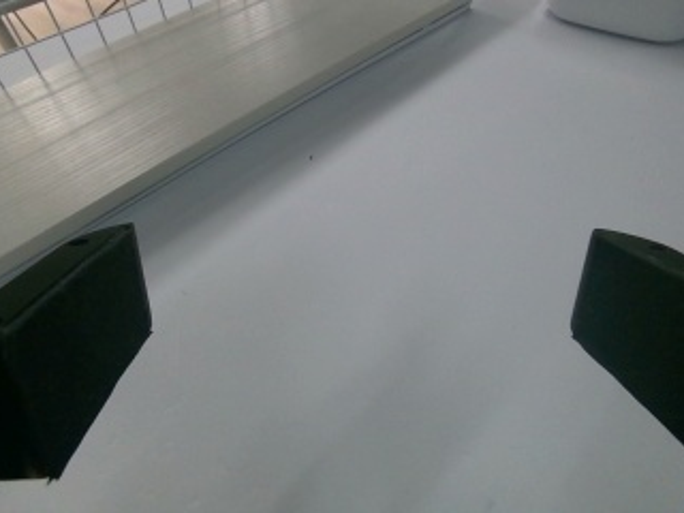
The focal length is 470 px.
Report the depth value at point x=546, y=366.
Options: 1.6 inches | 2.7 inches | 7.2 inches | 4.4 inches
7.2 inches

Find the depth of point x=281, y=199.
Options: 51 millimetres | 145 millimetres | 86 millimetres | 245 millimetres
245 millimetres

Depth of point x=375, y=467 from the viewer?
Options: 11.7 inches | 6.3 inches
6.3 inches

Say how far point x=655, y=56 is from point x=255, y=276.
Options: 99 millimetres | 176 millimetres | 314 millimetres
314 millimetres

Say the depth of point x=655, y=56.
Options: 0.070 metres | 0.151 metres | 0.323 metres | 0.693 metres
0.323 metres

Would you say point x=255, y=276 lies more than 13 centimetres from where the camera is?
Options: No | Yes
Yes

